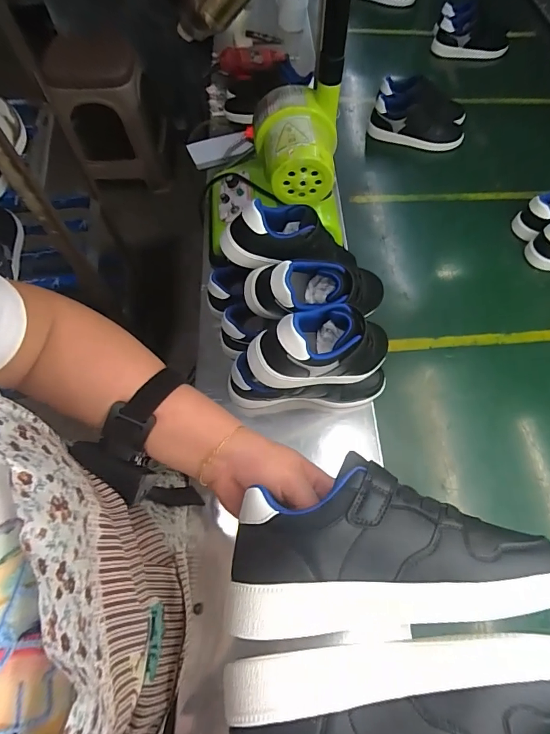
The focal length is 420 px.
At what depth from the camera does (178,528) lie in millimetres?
470

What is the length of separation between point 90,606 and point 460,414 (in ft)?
1.839

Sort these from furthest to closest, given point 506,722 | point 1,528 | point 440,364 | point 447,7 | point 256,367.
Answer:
point 447,7 > point 440,364 > point 256,367 > point 506,722 > point 1,528

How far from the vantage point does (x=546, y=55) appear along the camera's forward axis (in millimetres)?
1041

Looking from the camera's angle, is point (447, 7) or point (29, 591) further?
point (447, 7)

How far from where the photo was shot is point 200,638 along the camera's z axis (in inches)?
22.42

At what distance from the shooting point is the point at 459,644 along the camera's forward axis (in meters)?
0.264

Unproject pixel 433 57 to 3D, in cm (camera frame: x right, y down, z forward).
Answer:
(44.5, -86.8, 103.8)

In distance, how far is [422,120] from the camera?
0.844m

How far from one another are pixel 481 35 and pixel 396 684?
55.39 inches

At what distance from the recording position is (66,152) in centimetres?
90.0

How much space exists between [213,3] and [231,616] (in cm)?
60.0

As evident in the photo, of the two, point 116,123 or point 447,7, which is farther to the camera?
point 116,123

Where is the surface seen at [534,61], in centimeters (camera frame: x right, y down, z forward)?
(74.9, -88.2, 104.2)

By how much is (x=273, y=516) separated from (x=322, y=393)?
31.1 cm

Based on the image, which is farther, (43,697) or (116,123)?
(116,123)

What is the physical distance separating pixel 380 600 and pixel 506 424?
0.468 metres

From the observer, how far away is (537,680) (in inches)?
9.64

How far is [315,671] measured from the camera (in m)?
0.263

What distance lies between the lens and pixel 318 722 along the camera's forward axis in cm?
25.0

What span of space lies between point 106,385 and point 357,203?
0.677 meters

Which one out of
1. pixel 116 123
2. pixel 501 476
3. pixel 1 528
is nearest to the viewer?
pixel 1 528

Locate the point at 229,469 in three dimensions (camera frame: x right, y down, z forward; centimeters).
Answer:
(-3.4, 7.9, 35.4)
